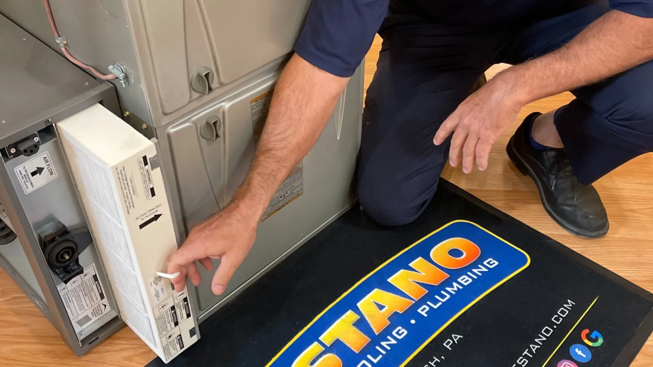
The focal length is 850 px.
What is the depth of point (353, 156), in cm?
178.8
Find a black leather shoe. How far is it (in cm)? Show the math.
Location: (558, 185)
Edges: (515, 132), (600, 236)
Size in the image = sqrt((600 - 515)**2 + (236 - 132)**2) = 134 px
Physical size ~ 29.9 cm
Distance = focal length * physical size / size in the image = 850 * 29.9 / 134 = 189.7 cm
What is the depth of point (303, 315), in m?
1.66
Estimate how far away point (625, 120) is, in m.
1.61
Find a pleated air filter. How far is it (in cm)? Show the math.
Location: (130, 224)
Edges: (91, 106), (174, 357)
Size in the image = sqrt((174 - 91)**2 + (357 - 106)**2) = 264 px
Physical size ~ 42.2 cm
Distance = focal length * physical size / size in the image = 850 * 42.2 / 264 = 135.9 cm
